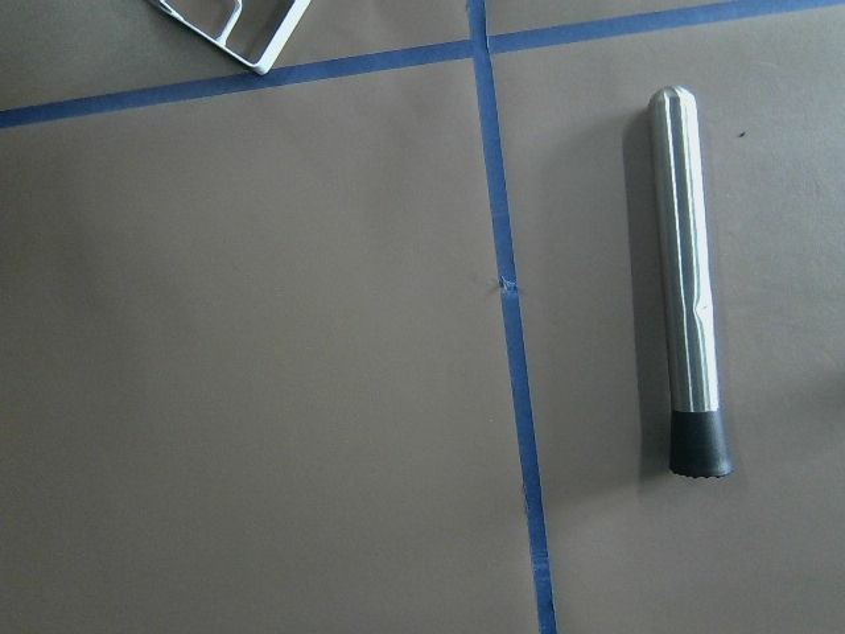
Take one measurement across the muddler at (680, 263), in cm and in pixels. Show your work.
True size: about 20.7 cm
Edge pixels: (664, 88), (701, 476)
Size in the image = sqrt((701 - 664)^2 + (476 - 88)^2) = 390 px
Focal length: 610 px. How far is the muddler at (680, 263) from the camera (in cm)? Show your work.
Depth = focal length * true size / size in the image = 610 * 20.7 / 390 = 32.4 cm
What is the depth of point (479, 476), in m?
0.359
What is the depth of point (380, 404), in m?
0.359
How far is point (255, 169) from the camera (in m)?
0.352
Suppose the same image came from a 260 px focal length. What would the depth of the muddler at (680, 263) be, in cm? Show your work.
Depth = focal length * true size / size in the image = 260 * 20.7 / 390 = 13.8 cm
